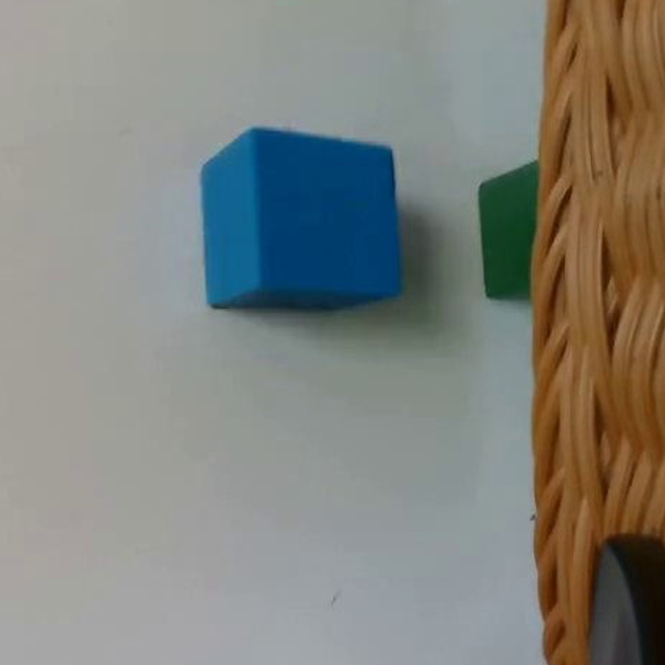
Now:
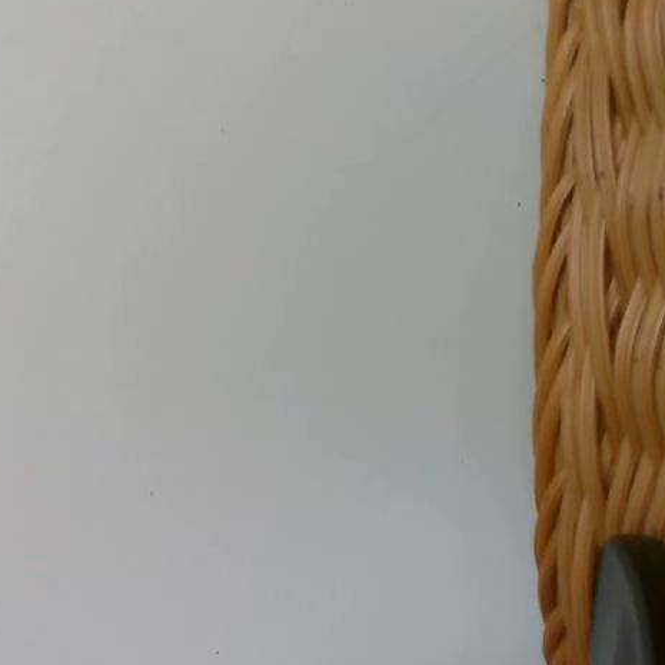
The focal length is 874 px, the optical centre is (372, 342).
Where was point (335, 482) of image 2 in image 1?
out of view
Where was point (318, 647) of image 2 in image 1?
out of view
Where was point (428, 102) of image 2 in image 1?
out of view
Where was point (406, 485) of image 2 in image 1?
out of view
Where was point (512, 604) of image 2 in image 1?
out of view
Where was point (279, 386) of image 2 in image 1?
out of view
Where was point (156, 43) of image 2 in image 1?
out of view
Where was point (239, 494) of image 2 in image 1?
out of view
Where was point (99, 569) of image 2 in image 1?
out of view
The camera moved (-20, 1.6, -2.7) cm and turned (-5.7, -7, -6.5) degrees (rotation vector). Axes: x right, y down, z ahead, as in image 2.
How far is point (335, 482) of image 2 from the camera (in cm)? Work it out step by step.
Same point in image 1: out of view, so can't triangulate
Estimated depth ≈ 27.1 cm
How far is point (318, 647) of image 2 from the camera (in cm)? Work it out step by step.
Same point in image 1: out of view, so can't triangulate
Estimated depth ≈ 27.0 cm
